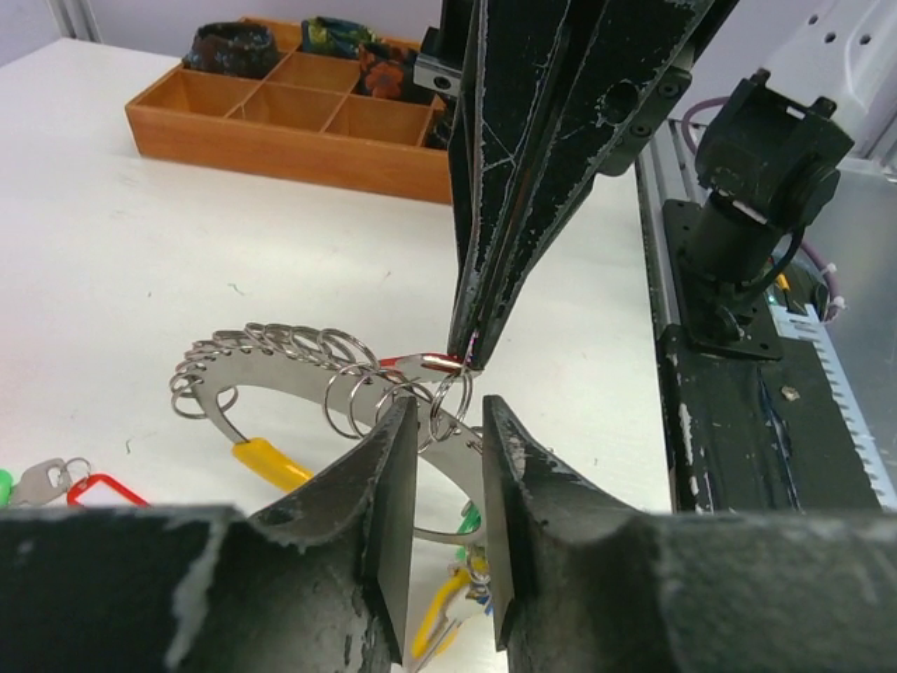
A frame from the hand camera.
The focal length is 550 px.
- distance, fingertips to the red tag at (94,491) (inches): 9.1
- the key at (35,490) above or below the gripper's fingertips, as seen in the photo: below
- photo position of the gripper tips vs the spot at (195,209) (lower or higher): lower
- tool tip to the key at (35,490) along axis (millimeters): 36
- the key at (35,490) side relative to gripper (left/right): left
